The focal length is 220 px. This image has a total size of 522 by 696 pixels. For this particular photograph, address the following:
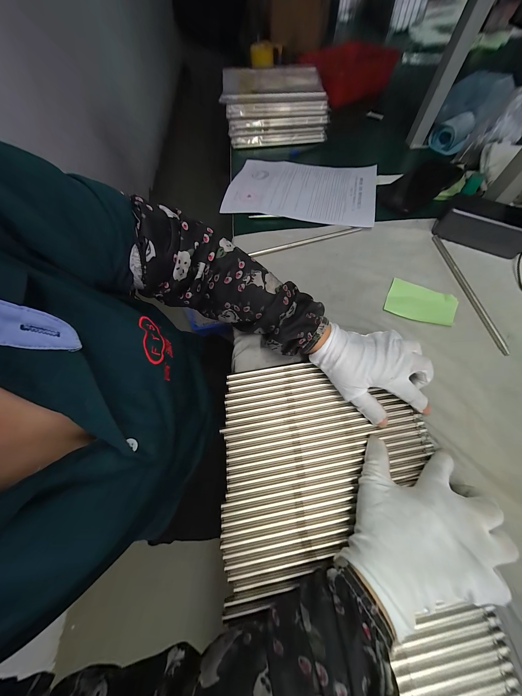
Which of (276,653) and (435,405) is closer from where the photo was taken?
(276,653)

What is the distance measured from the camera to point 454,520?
0.18 metres

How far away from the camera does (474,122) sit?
554 mm

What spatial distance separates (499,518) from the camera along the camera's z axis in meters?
0.18

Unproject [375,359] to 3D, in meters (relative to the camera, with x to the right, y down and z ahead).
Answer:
(0.131, 0.013, 0.251)

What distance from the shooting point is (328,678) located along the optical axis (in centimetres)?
12.9

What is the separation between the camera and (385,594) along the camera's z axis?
155 millimetres

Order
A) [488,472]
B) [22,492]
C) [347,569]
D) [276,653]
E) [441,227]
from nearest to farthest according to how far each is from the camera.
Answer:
[22,492] → [276,653] → [347,569] → [488,472] → [441,227]

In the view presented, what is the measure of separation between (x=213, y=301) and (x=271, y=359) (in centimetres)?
10.6

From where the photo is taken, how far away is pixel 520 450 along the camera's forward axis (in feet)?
0.81

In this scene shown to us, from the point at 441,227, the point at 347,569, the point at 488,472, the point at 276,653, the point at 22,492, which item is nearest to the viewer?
the point at 22,492

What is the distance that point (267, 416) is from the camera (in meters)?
0.26

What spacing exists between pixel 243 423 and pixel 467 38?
79.2 cm

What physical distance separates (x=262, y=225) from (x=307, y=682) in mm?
540

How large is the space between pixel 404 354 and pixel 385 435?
0.09m

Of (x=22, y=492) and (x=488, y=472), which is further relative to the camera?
(x=488, y=472)

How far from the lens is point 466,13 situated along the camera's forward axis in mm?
388

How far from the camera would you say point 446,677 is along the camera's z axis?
0.568 ft

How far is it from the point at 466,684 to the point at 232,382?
1.021 ft

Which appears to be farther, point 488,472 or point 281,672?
point 488,472

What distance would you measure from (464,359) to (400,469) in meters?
0.18

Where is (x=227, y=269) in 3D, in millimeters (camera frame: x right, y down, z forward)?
(-36, -83, 232)

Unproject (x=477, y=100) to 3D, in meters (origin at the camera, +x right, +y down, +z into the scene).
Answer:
(0.544, -0.623, 0.555)
